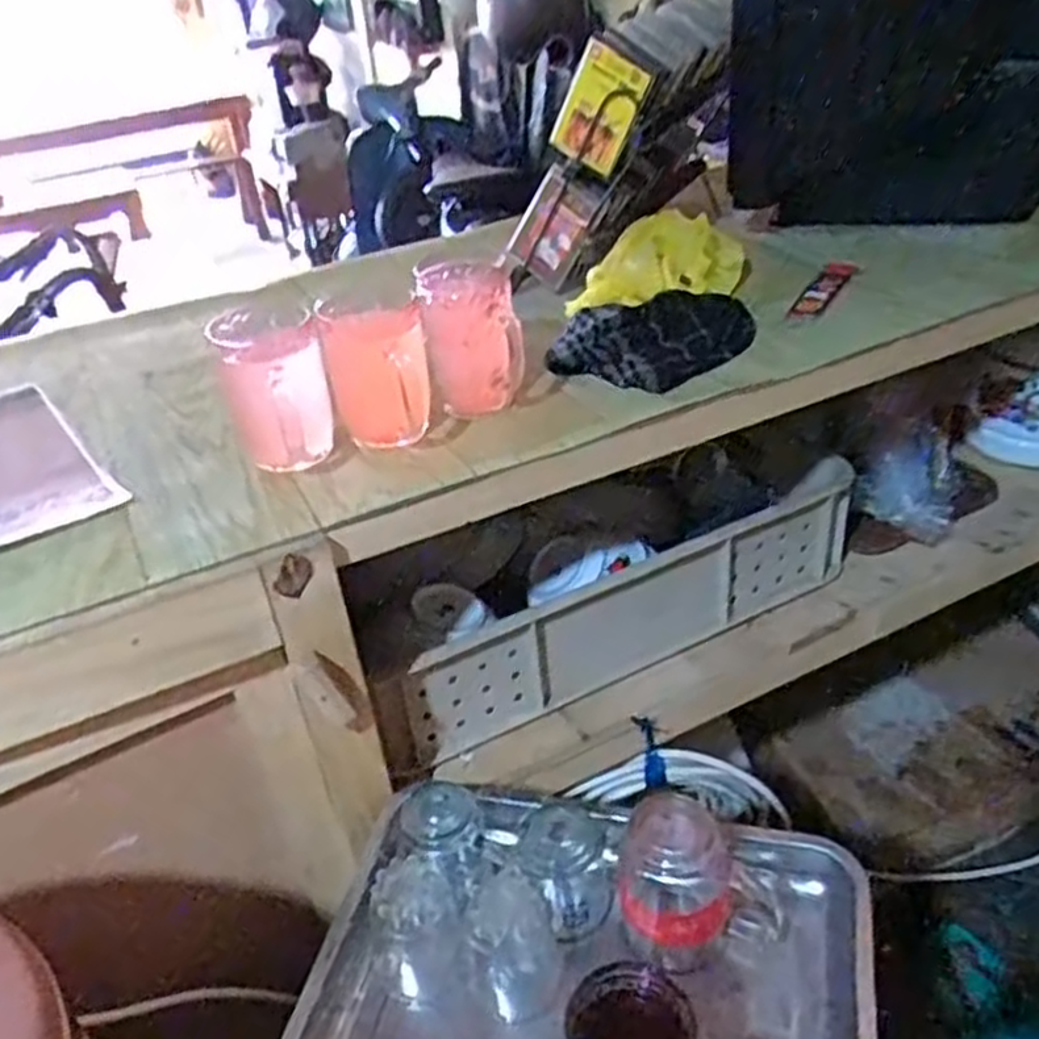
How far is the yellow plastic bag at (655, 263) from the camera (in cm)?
92.7
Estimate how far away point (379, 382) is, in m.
0.695
